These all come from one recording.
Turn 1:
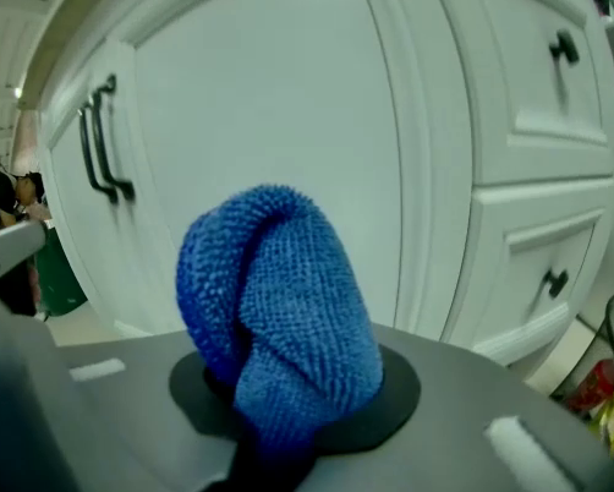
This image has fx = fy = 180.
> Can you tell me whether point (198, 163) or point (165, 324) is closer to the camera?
Closer: point (198, 163)
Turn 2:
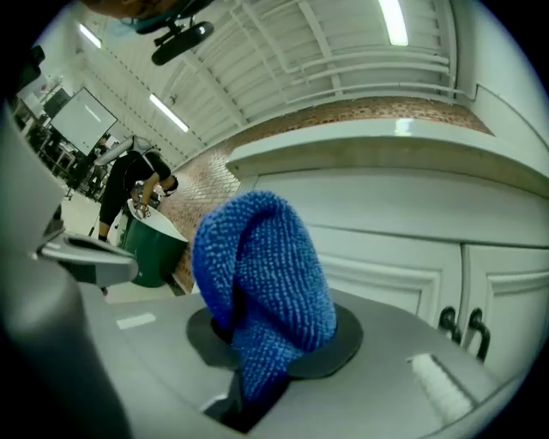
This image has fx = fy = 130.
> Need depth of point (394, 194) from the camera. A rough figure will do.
The camera is 113 millimeters from point (394, 194).
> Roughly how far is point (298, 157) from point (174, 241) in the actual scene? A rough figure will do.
Roughly 1190 millimeters in a straight line.
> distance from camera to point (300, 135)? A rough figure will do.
163 millimeters.
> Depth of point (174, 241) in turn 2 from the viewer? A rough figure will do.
Depth: 914 millimeters.
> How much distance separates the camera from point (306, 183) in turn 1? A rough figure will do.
It's 112 millimeters away.
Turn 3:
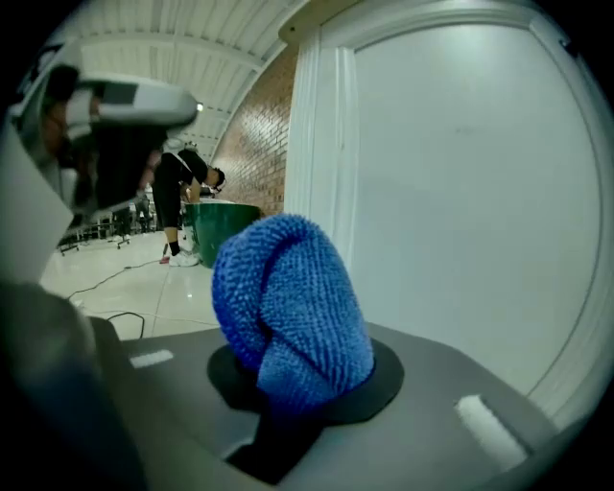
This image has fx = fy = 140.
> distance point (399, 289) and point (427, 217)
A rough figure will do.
About 55 millimeters apart.
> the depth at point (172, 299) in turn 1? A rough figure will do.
Its depth is about 183 millimeters.
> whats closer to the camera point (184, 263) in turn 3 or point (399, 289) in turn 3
That would be point (399, 289) in turn 3.
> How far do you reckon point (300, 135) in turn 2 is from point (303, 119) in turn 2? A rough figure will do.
That's roughly 1489 millimeters.
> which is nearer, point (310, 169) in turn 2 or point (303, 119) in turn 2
Point (310, 169) in turn 2 is nearer.
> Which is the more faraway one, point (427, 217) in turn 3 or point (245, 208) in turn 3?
Point (245, 208) in turn 3 sits farther back.
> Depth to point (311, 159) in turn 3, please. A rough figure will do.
139 millimeters, roughly.
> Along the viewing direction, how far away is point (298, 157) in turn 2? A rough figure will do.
175 millimeters from the camera.
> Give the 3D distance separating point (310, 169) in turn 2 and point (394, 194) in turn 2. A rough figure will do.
That's roughly 117 millimeters.
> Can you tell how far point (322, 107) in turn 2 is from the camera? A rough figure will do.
I'd estimate 1217 millimeters.
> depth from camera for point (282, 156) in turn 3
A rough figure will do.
It's about 974 millimeters away.
